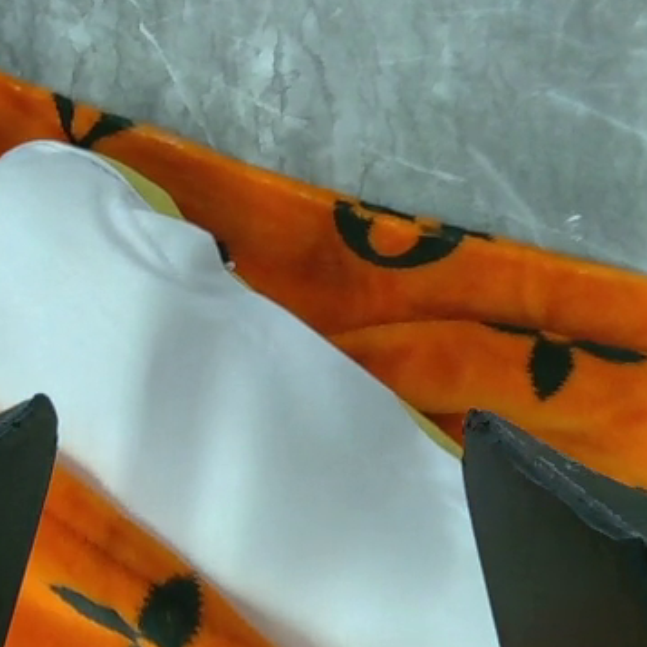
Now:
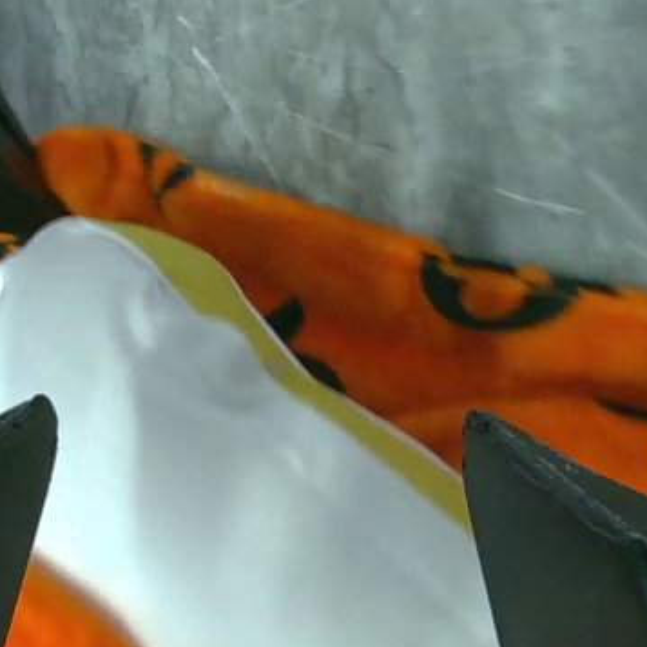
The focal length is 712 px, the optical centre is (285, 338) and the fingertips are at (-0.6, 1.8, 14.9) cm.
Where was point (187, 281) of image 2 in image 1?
[153, 199]
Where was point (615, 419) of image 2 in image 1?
[494, 334]
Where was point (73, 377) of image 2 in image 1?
[60, 256]
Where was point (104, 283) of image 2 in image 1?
[83, 187]
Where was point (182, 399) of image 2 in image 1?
[161, 286]
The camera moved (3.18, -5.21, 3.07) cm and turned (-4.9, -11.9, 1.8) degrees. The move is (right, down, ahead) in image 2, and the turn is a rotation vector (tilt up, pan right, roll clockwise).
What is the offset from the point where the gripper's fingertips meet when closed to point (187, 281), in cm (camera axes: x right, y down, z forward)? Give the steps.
Same point in image 1: (153, 199)
Lens distortion: small
With the camera's turn undone = (153, 199) rotated by (4.9, 11.9, -1.8) degrees = (296, 139)
Disparity in y = 139 − 281 = -142 px
Pixels from centre = 139 − 338 = -199 px
Depth = (focal length × move down − pixels from centre × move ahead) / disparity = (712 × (-5.21) − (-199) × 3.07) / (-142) = (-3709.52 − (-610.93)) / (-142) = -3098.59 / (-142) = 21.8 cm
Right of the camera = (x − centre x) × depth / focal length = (187 − 285) × 21.8 / 712 = -3.0 cm
Down from the camera = (y − centre y) × depth / focal length = (281 − 338) × 21.8 / 712 = -1.7 cm
Offset = (right, down, depth) − fingertips = (-3.0, -1.7, 21.8) − (-0.6, 1.8, 14.9) = (-2.4, -3.5, 6.9) cm
Would closing now pinch that exact spot? no
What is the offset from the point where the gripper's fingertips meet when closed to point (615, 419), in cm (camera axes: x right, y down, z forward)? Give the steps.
Same point in image 1: (494, 334)
Lens distortion: small
With the camera's turn undone = (494, 334) rotated by (4.9, 11.9, -1.8) degrees = (668, 260)
Disparity in y = 260 − 419 = -159 px
Pixels from centre = 260 − 338 = -78 px
Depth = (focal length × move down − pixels from centre × move ahead) / disparity = (712 × (-5.21) − (-78) × 3.07) / (-159) = (-3709.52 − (-239.46)) / (-159) = -3470.06 / (-159) = 21.8 cm
Right of the camera = (x − centre x) × depth / focal length = (615 − 285) × 21.8 / 712 = 10.1 cm
Down from the camera = (y − centre y) × depth / focal length = (419 − 338) × 21.8 / 712 = 2.5 cm
Offset = (right, down, depth) − fingertips = (10.1, 2.5, 21.8) − (-0.6, 1.8, 14.9) = (10.7, 0.7, 6.9) cm
Would closing now pinch that exact spot? no
